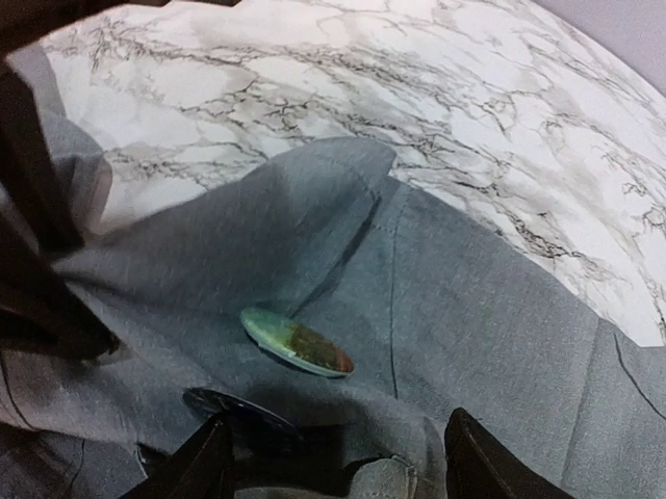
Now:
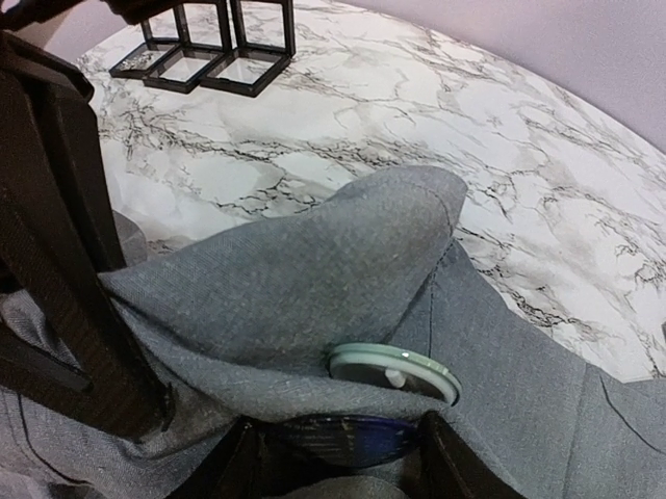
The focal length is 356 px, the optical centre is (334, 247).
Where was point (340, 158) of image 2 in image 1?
[320, 62]
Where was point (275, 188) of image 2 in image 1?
[244, 91]
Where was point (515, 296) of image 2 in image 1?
[513, 219]
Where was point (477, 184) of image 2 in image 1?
[472, 98]
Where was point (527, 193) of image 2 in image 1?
[528, 114]
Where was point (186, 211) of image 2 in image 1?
[147, 117]
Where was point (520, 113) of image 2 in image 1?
[522, 38]
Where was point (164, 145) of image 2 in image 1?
[132, 55]
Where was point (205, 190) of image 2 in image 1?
[169, 96]
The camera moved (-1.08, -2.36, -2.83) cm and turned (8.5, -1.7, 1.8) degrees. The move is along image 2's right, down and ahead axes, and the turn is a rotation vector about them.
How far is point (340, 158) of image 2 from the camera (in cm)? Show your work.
Same point in image 1: (320, 62)
Lens distortion: too large to triangulate
Estimated depth ≈ 26.2 cm
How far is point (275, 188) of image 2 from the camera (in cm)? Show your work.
Same point in image 1: (244, 91)
Lens distortion: too large to triangulate
Estimated depth ≈ 24.6 cm
